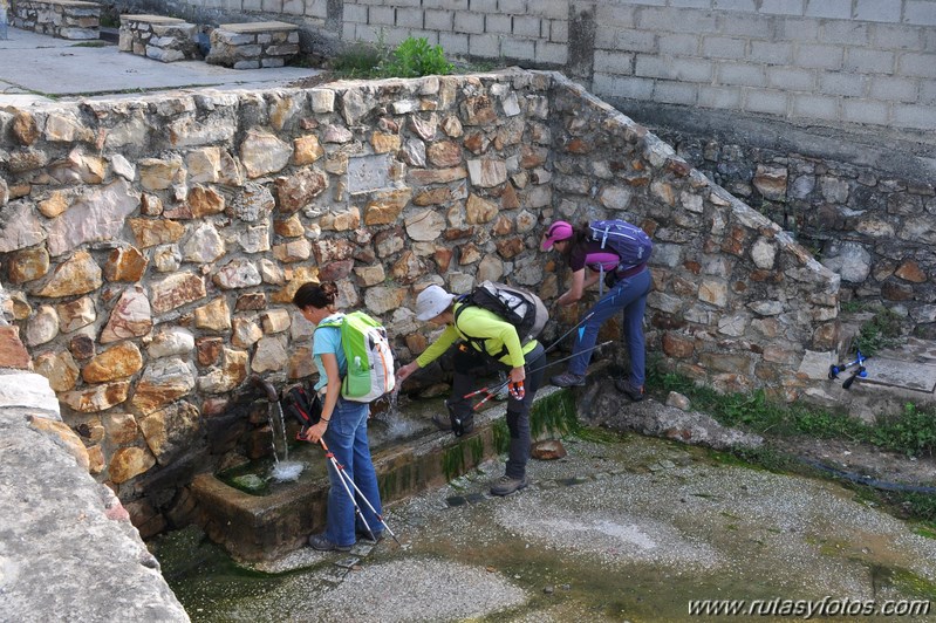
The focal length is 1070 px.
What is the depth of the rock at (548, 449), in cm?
712.1
